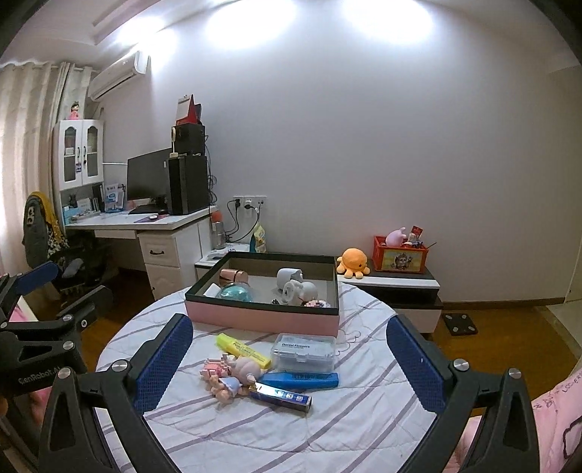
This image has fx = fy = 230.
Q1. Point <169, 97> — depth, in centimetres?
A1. 146.2 centimetres

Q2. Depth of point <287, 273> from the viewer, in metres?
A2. 0.492 metres

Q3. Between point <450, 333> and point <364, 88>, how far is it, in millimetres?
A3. 1723 millimetres

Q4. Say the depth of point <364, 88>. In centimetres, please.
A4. 122.6 centimetres

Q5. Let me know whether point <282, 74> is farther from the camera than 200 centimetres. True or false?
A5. false

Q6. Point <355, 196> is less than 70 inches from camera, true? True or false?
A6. true

